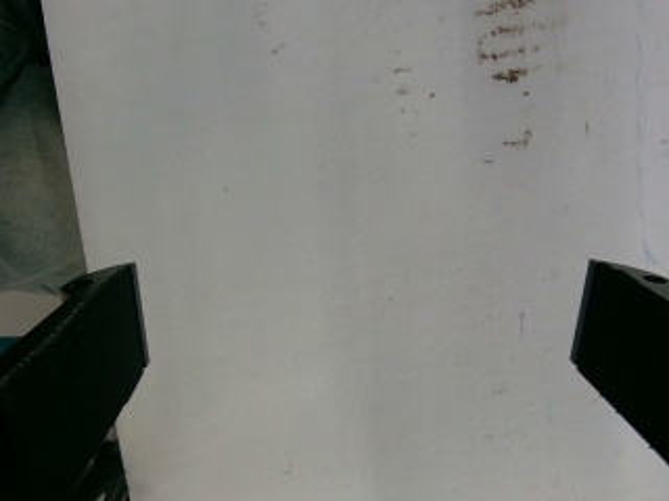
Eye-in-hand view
How far does the camera sit from the point at column 511, row 182 (m)? -> 0.240 metres
depth of the point at column 84, row 128
(in m) -> 0.240 metres
Depth of the point at column 185, row 464 from the viewer (m)? -> 0.266 metres
please estimate depth for the point at column 613, row 451
(in m) -> 0.258 metres
